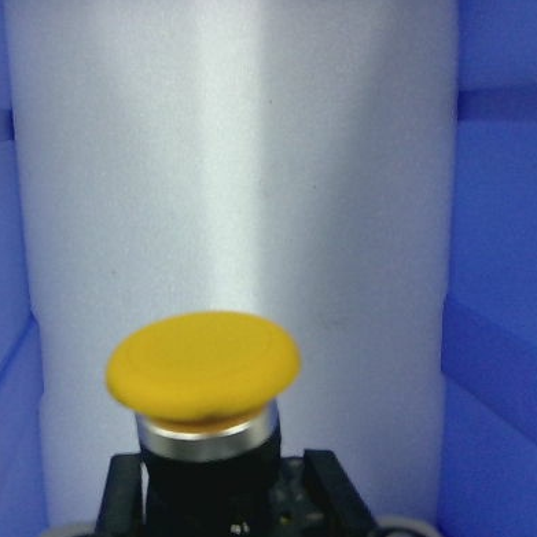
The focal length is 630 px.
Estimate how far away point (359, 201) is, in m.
0.258
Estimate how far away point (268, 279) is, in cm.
26.3
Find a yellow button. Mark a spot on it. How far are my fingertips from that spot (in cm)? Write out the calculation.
Where the fingertips would meet: pixel (224, 495), depth ≈ 16.0 cm
Yellow button: pixel (208, 367), depth ≈ 13.0 cm
Ahead = object depth − fingertip depth = 13.0 − 16.0 = -3.0 cm
Right of the fingertips ≈ -0.5 cm
Down from the fingertips ≈ -3.7 cm
Straight-line distance = √(ahead² + right² + down²) = √((-3.0)² + (-0.5)² + (-3.7)²) = 4.8 cm
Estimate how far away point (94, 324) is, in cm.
26.3
